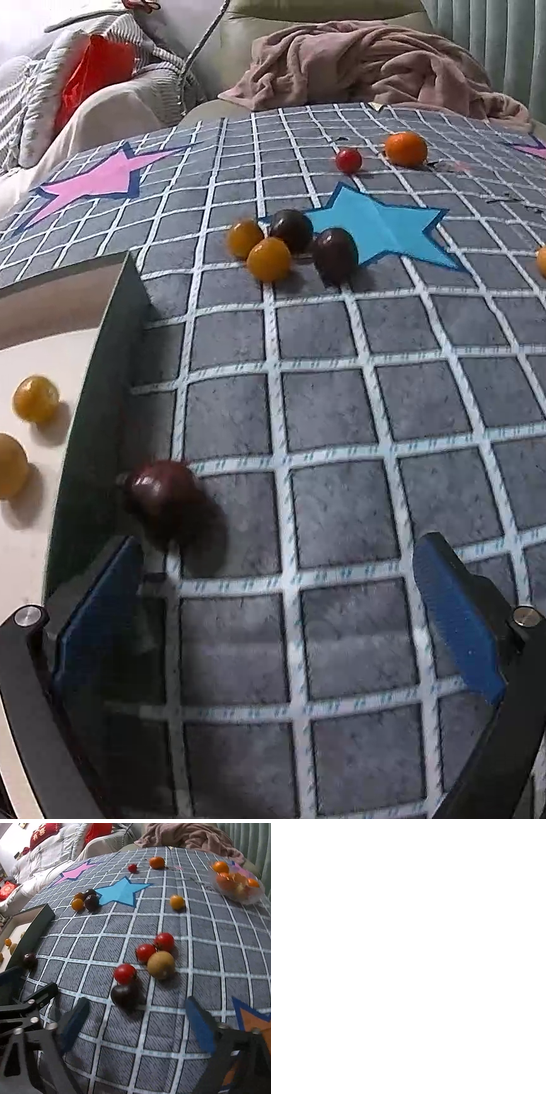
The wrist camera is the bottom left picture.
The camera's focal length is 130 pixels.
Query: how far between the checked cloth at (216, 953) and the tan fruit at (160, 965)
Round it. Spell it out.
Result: seven centimetres
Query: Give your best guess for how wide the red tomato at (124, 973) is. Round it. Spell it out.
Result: two centimetres
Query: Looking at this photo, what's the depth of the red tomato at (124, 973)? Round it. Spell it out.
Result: twelve centimetres
